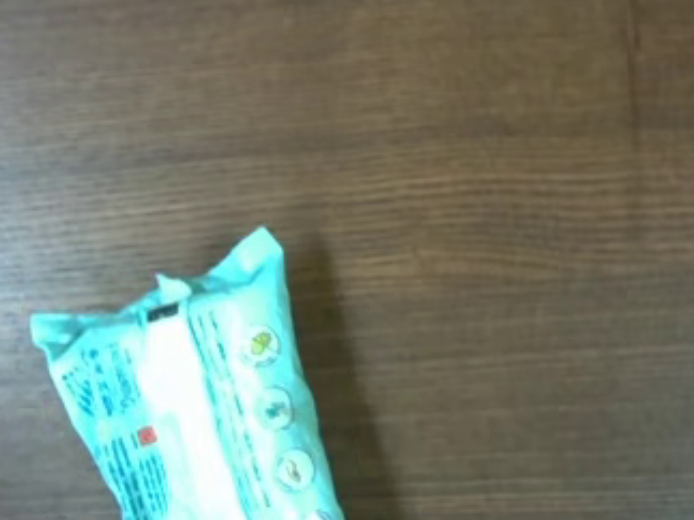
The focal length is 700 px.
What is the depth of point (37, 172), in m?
0.233
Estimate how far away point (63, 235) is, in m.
0.233
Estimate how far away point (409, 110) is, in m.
0.233
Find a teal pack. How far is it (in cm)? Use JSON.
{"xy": [175, 370], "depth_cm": 20.5}
